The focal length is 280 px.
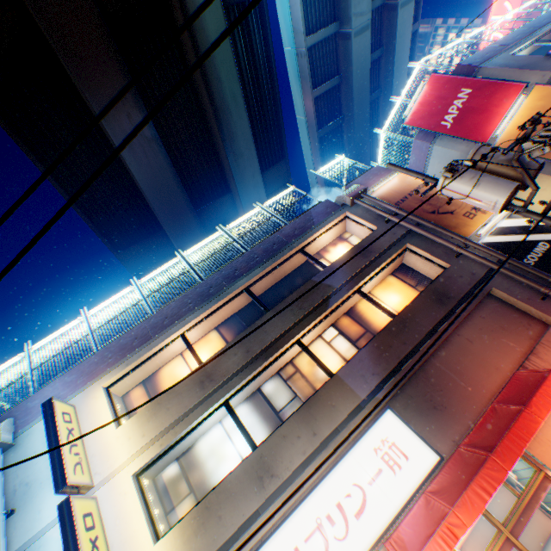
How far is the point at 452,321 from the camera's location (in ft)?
14.1

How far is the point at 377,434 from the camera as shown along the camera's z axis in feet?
22.6

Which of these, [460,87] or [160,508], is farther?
[460,87]

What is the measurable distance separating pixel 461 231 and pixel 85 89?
1897cm

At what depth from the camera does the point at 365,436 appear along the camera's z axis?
6.89 meters

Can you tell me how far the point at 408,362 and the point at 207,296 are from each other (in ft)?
23.2

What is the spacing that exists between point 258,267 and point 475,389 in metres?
7.71

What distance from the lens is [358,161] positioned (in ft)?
97.2

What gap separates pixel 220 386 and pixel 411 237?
865 cm

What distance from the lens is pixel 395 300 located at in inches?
398

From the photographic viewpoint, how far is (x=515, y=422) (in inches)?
221

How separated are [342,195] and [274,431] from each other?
9722 mm

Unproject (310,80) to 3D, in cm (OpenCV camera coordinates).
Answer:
(285, -1591, 2248)

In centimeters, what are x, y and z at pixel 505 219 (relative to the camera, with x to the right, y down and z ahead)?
(844, -207, 1010)

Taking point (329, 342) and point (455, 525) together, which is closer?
point (455, 525)

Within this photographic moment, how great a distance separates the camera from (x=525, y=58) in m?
12.9

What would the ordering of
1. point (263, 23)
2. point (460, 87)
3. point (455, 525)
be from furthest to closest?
point (263, 23) → point (460, 87) → point (455, 525)

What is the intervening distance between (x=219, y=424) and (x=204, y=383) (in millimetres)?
1400

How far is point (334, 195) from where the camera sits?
32.5 metres

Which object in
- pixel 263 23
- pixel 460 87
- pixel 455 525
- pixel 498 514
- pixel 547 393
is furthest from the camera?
pixel 263 23

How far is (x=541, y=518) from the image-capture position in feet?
21.7

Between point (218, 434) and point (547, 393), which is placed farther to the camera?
point (218, 434)

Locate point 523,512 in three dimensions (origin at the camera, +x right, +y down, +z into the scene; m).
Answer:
(5.03, 4.81, 5.58)
